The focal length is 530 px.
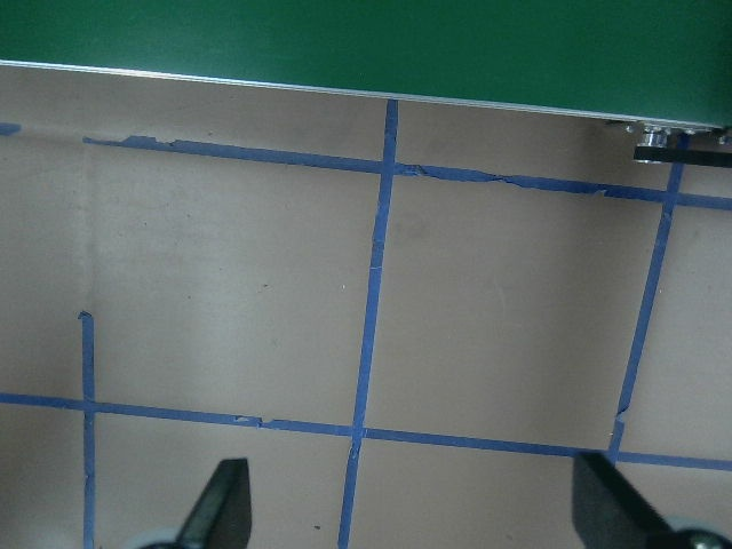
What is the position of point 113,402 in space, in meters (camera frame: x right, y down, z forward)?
(-0.233, 0.117, 0.487)

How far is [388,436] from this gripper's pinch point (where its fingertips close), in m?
0.35

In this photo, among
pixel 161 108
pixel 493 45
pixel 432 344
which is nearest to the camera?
pixel 493 45

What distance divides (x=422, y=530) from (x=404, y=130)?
0.37 meters

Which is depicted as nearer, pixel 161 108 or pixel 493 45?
pixel 493 45

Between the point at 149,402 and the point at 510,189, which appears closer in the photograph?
the point at 510,189

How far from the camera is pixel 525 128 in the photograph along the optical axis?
0.43 metres

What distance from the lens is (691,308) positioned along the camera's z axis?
18.37 inches

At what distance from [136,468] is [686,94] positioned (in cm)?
54.9

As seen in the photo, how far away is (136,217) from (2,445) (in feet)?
0.85

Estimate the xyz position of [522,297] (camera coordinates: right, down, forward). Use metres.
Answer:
(0.134, 0.020, 0.465)

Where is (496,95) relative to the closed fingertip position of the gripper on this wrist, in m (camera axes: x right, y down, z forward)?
(0.075, -0.178, 0.197)

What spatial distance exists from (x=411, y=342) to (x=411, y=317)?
0.077 ft

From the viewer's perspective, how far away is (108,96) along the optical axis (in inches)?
16.87

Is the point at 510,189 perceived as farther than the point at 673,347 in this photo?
No

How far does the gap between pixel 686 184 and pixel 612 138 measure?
76 mm

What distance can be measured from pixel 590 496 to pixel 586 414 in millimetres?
391

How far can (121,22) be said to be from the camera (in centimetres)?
35.0

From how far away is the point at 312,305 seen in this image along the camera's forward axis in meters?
0.47

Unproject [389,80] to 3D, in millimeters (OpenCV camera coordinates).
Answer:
(14, -130, 357)

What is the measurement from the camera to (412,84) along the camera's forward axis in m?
0.36

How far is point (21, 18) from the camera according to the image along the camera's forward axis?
0.35 meters

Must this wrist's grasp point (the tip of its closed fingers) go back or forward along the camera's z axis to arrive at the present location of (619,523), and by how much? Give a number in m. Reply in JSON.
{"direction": "back", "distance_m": 0.043}

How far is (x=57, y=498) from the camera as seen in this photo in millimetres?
508

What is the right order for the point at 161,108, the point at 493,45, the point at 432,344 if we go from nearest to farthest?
the point at 493,45, the point at 161,108, the point at 432,344

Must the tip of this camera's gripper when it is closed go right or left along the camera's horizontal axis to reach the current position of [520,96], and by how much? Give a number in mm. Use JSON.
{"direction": "right", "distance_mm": 91}

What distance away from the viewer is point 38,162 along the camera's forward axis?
0.44 meters
